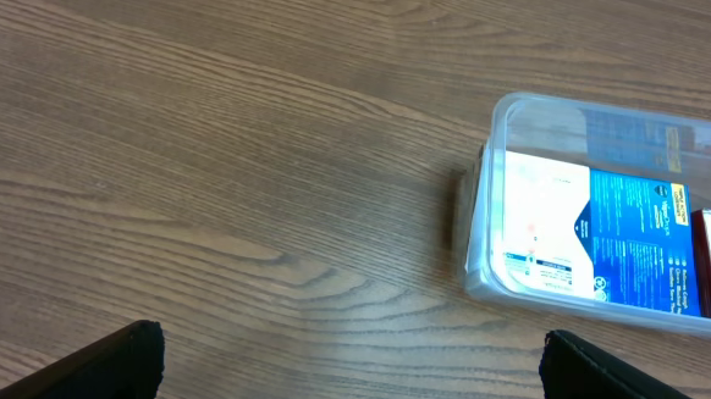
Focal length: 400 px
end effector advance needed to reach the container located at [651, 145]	201 millimetres
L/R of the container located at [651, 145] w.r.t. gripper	right
